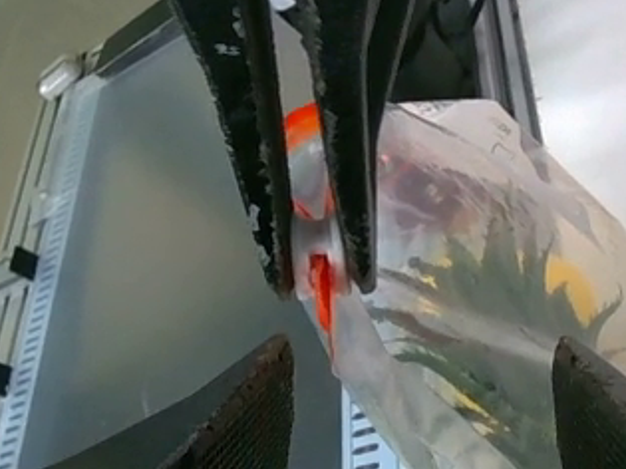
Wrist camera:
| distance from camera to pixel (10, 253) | 0.83 m |
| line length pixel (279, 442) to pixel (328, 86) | 0.06 m |
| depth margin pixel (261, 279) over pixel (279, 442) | 0.45 m |
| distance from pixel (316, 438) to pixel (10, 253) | 0.48 m |
